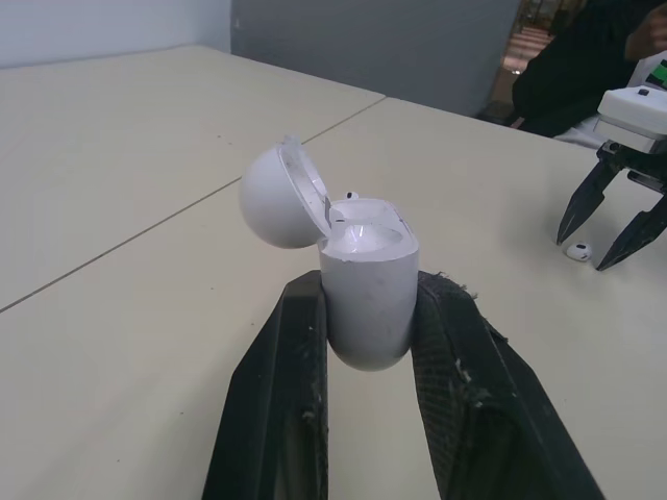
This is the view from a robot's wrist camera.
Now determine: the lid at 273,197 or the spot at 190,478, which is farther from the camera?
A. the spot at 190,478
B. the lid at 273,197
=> A
